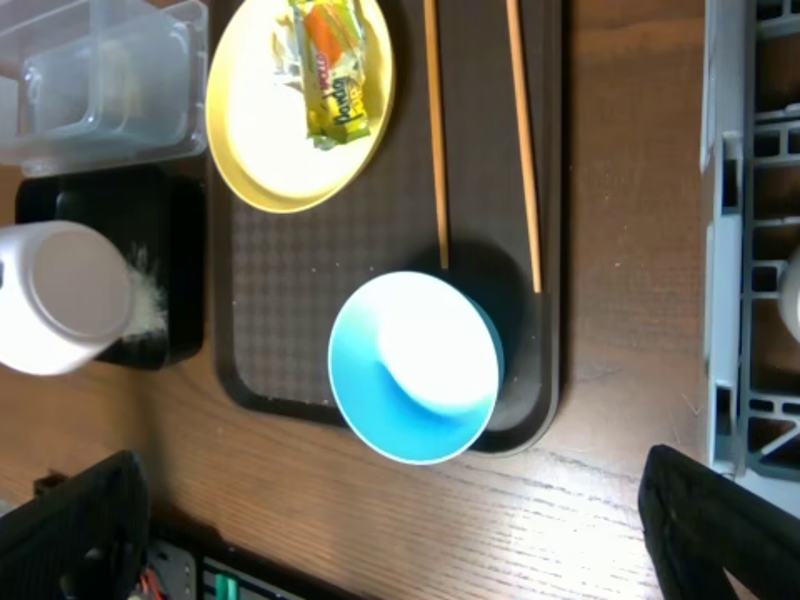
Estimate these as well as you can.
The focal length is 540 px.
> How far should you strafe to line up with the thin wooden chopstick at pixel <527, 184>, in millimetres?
Compared with the fingertips, the thin wooden chopstick at pixel <527, 184> sits off to the side by 87 millimetres to the right.
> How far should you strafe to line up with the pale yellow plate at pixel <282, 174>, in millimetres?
Compared with the fingertips, the pale yellow plate at pixel <282, 174> sits off to the side by 85 millimetres to the left.
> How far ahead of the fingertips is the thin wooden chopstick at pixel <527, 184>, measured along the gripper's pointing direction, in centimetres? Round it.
Projected onto the approach axis, the distance from the fingertips to the thin wooden chopstick at pixel <527, 184> comes to 26 centimetres.
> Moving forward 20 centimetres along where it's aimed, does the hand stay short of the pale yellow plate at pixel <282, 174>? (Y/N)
Y
